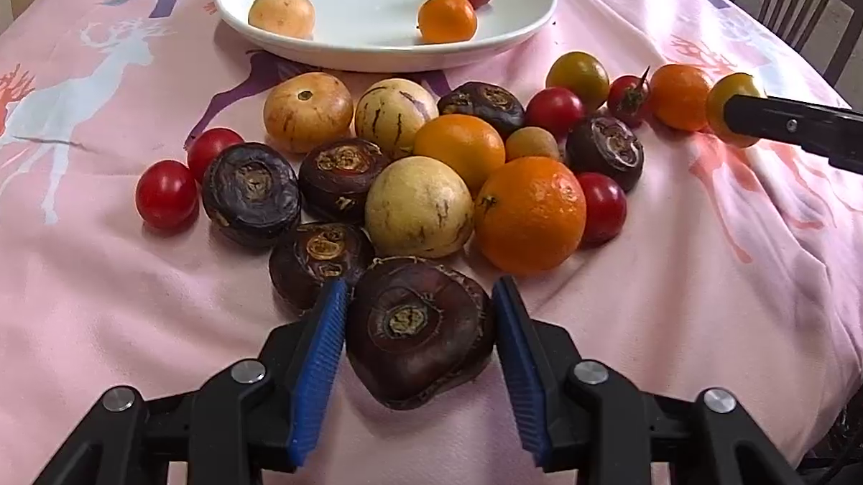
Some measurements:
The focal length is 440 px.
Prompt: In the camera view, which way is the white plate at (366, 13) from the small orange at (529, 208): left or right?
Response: Left.

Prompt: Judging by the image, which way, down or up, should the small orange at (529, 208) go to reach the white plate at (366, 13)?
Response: Up.

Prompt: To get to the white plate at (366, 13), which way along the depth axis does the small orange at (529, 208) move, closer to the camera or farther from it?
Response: Farther.

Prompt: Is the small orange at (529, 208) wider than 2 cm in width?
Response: Yep.

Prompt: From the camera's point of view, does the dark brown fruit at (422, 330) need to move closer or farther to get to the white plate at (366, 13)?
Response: Farther.

